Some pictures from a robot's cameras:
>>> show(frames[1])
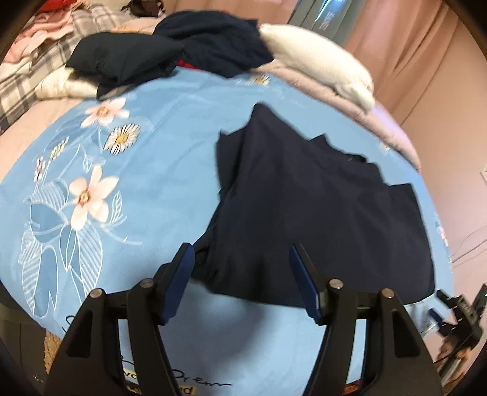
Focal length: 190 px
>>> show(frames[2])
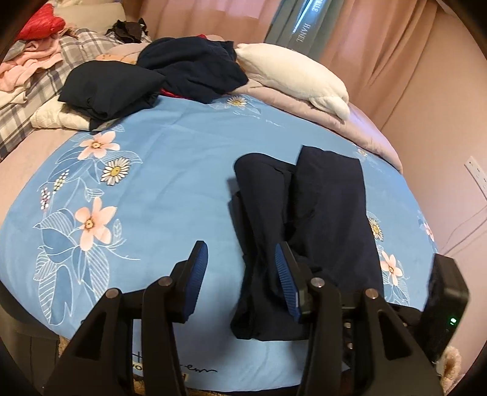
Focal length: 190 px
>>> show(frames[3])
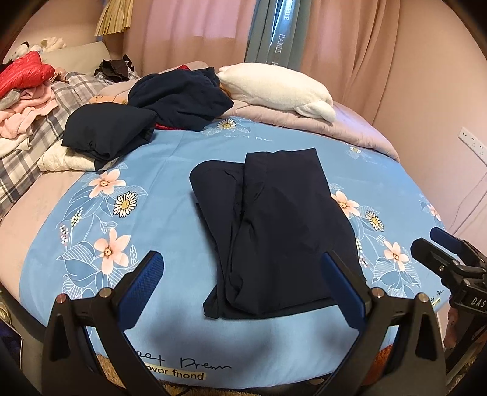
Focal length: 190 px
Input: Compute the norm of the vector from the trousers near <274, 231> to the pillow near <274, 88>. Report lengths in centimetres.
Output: 66.7
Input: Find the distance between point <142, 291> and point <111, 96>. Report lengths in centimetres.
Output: 85.5
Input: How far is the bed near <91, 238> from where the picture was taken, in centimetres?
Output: 25.5
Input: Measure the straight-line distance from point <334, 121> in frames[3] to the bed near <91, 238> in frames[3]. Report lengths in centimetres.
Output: 95.6
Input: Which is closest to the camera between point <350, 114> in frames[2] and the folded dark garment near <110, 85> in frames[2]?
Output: folded dark garment near <110, 85> in frames[2]
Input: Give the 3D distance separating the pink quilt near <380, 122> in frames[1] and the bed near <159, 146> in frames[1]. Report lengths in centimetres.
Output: 91.0
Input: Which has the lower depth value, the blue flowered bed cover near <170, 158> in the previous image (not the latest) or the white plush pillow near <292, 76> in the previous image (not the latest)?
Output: blue flowered bed cover
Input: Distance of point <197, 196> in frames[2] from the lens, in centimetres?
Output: 29.9
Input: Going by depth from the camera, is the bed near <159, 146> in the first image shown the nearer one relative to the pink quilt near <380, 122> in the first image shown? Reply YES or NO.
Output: YES
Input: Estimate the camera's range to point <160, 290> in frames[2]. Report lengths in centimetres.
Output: 6.9
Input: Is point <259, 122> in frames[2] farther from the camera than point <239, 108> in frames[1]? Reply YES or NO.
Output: YES
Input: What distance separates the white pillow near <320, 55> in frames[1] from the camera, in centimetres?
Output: 50.2
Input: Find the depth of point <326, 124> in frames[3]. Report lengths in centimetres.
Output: 75.5
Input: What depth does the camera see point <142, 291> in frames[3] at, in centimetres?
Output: 7.9
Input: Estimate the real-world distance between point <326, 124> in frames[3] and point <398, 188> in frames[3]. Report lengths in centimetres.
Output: 43.3
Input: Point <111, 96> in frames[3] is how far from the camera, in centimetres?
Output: 55.9
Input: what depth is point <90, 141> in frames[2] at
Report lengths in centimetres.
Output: 29.7
